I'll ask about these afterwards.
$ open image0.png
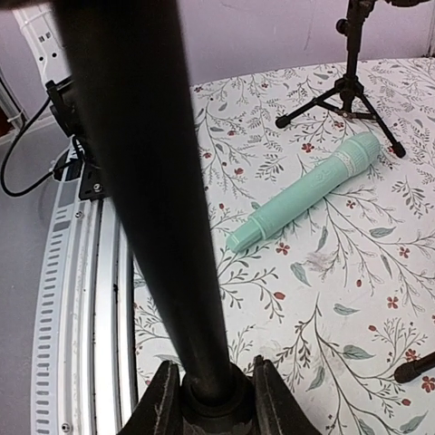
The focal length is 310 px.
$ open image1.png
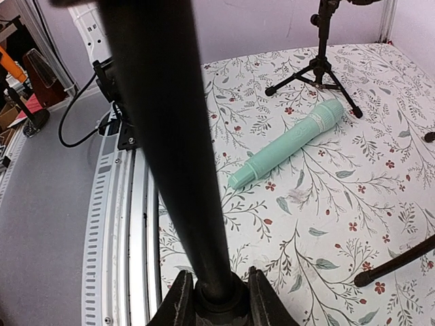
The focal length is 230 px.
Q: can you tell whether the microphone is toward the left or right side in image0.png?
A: Right.
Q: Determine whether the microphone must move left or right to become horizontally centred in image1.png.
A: Left.
